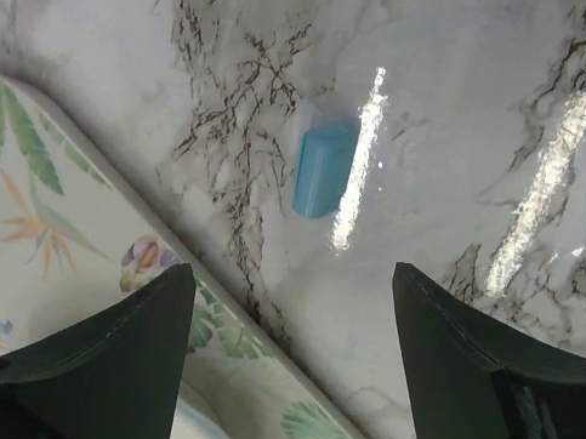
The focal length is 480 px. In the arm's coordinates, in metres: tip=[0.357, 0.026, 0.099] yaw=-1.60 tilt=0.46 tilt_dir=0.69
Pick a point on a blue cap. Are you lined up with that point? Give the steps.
Blue cap: at (326, 152)
Where the gripper would land: (353, 171)
Offset right in the picture ≈ -0.007 m
Offset up in the picture ≈ 0.016 m
Picture right, in the arm's axes = (cos(yaw), sin(yaw)) = (cos(-1.60), sin(-1.60)) = (-0.029, -1.000)
Picture up, in the arm's axes = (-sin(yaw), cos(yaw)) = (1.000, -0.029)
Move = offset right * picture right + offset up * picture up = -0.007 * (-0.029, -1.000) + 0.016 * (1.000, -0.029) = (0.016, 0.007) m
Goal = tip + move = (0.357, 0.026) + (0.016, 0.007) = (0.373, 0.033) m
Distance to move = sqrt(0.016^2 + 0.007^2) = 0.017 m
Lined up (within 0.02 m)? 0.017 < 0.02, so yes
